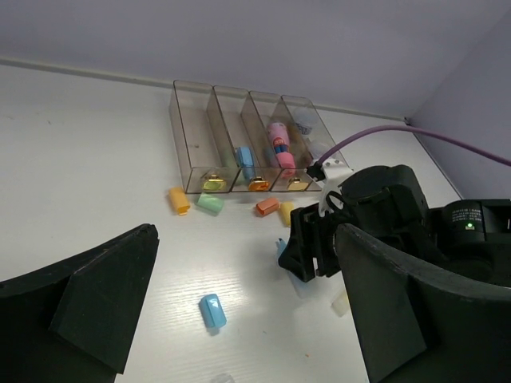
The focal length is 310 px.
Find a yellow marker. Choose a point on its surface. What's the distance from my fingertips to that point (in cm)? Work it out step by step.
Where the fingertips would meet: at (245, 230), depth ≈ 14.9 cm
Yellow marker: at (176, 193), depth ≈ 48.3 cm
Ahead = object depth - fingertip depth = 48.3 - 14.9 = 33.4 cm
Right of the fingertips ≈ -11.9 cm
Down from the fingertips ≈ -2.1 cm
Straight-line distance = √(ahead² + right² + down²) = √(33.4² + (-11.9)² + (-2.1)²) = 35.5 cm
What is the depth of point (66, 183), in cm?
44.6
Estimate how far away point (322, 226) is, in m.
0.392
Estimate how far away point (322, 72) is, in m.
0.791
